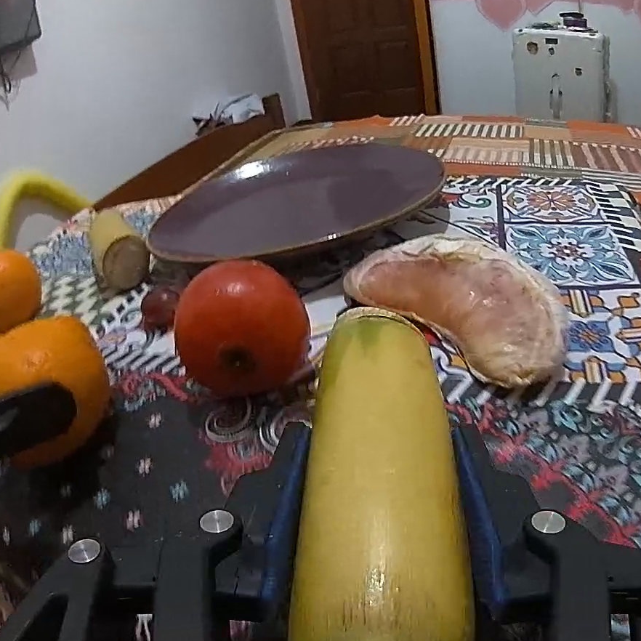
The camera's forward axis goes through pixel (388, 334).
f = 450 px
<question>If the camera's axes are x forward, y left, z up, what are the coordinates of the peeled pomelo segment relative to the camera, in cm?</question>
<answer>(16.7, -4.1, 1.1)</answer>
